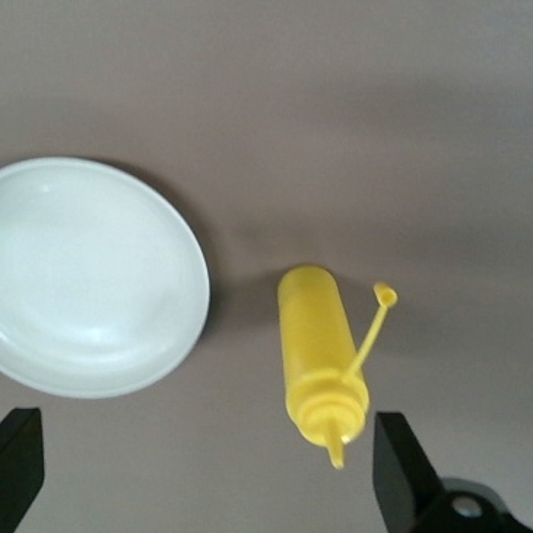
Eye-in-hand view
Operator: To get my fingers lined up with the yellow squeeze bottle, which way and how far do I move sideways in cm? Use signs: + is left.
Robot: -5.4
Operator: what's the forward distance to the yellow squeeze bottle from the fingertips along the gripper's pointing direction
[cm]
Robot: 14.5
